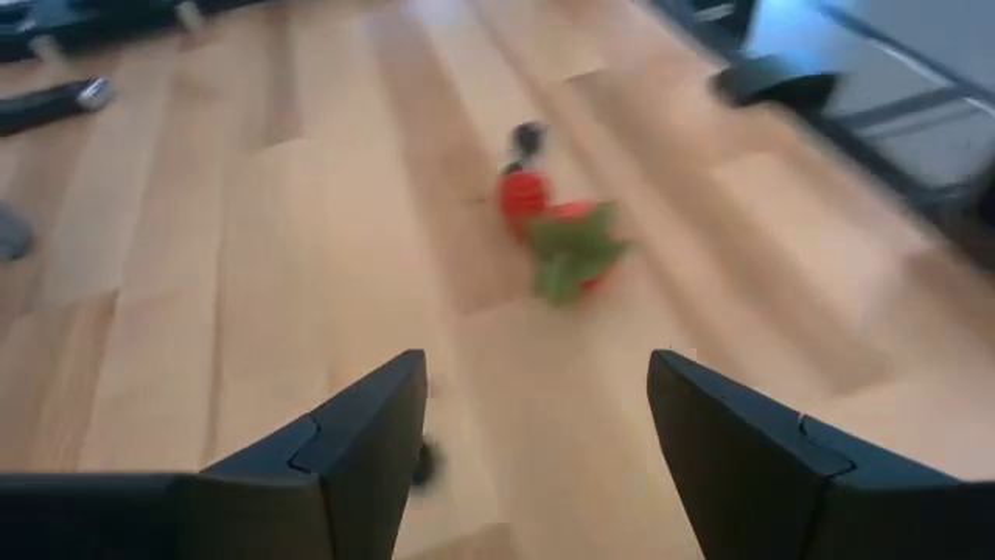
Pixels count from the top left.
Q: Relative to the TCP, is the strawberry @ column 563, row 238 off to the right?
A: yes
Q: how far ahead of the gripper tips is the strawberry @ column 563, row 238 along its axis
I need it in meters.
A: 0.076
